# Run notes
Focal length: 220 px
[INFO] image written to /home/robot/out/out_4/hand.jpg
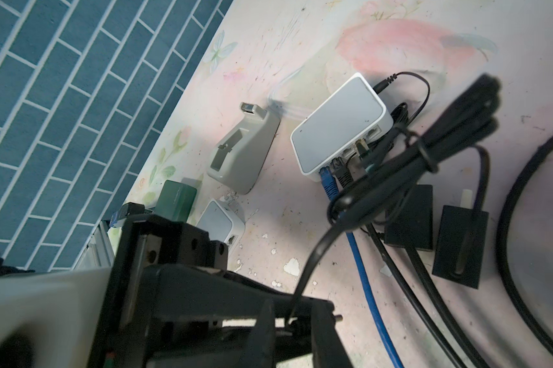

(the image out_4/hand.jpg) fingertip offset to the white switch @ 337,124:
5.3 centimetres right, then 3.8 centimetres up, then 17.4 centimetres forward
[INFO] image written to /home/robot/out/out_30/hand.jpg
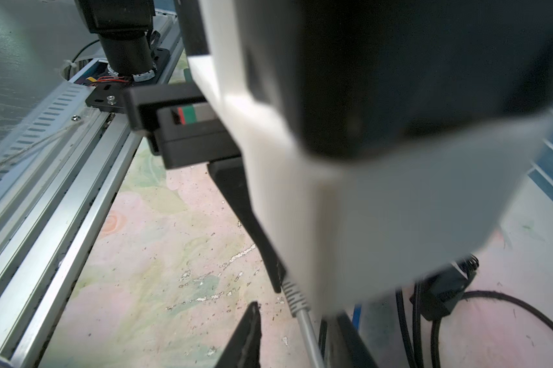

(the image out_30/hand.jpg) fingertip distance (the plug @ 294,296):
2.0 centimetres
